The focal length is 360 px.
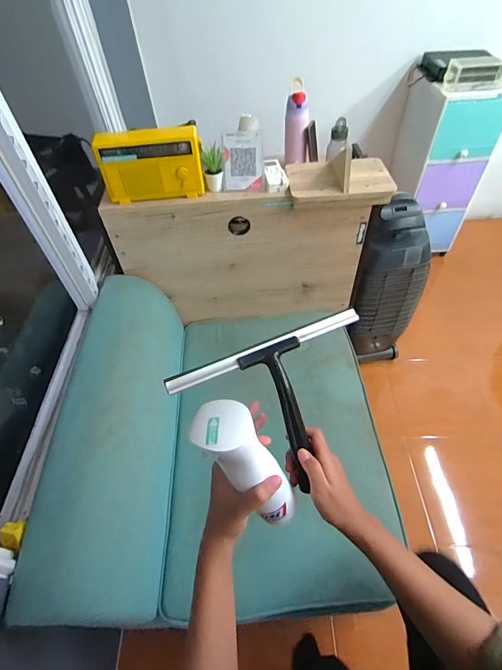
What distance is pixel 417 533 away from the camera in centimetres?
141.3

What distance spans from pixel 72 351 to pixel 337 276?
94.9cm

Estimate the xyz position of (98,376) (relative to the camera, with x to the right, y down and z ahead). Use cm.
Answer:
(-39.8, 10.9, 94.8)

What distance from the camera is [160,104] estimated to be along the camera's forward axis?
217.6 cm

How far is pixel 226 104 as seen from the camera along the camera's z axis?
2.279m

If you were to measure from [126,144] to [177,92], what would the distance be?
1525mm

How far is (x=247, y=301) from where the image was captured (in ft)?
4.784

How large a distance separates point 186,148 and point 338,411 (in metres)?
0.870

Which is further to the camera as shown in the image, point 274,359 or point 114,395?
point 114,395

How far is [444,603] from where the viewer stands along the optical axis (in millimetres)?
378

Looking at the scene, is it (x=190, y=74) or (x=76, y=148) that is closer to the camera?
(x=76, y=148)

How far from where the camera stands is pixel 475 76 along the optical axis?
1689mm

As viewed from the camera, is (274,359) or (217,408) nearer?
(217,408)

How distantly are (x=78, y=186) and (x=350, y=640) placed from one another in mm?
1916

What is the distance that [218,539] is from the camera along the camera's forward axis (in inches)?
14.99

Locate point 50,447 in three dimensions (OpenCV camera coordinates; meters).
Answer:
(-0.478, 0.270, 0.867)

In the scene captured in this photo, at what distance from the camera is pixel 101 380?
947mm

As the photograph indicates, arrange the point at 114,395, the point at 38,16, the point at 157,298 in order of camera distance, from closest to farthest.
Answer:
1. the point at 114,395
2. the point at 157,298
3. the point at 38,16

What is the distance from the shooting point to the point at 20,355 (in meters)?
1.614

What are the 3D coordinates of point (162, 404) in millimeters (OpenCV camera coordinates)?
(-284, 221, 1162)

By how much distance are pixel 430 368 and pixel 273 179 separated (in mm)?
1365

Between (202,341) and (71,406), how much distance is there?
0.610m

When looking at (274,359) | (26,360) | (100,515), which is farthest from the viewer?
(26,360)
